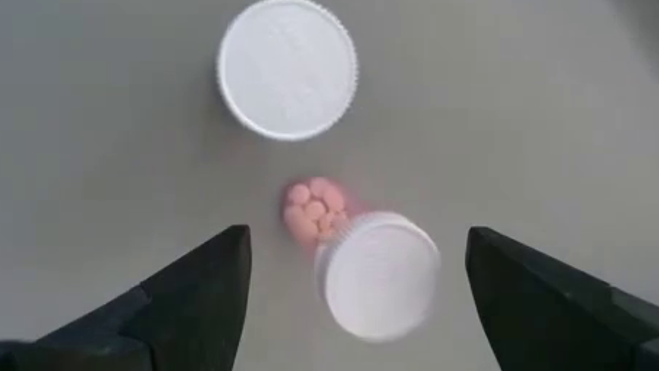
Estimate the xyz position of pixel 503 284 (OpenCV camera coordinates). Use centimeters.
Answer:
(3.3, 1.9, 9.0)

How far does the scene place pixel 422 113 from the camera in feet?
0.543

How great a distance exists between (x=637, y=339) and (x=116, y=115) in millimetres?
135

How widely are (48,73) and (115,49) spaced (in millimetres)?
20

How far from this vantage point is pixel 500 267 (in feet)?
0.297

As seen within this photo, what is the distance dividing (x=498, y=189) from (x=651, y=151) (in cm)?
7.5

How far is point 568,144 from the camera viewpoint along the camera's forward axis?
186mm

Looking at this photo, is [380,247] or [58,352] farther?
[380,247]

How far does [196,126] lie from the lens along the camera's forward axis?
145 millimetres

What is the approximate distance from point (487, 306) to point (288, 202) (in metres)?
0.079

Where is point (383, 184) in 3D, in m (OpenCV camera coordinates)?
(0.019, 0.000, 0.167)

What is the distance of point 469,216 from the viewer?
180 millimetres

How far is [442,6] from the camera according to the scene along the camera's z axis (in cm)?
15.9

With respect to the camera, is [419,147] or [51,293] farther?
[419,147]

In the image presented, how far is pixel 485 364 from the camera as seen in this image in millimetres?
197

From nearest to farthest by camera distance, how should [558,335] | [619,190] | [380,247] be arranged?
[558,335] < [380,247] < [619,190]

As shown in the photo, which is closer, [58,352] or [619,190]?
[58,352]

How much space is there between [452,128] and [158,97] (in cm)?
10.1

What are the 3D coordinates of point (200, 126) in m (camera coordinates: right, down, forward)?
(-0.040, -0.018, 0.145)

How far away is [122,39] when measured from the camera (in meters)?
0.134

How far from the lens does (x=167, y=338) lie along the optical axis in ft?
0.202

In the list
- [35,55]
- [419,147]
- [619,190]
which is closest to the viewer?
[35,55]

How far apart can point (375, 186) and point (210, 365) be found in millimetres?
99
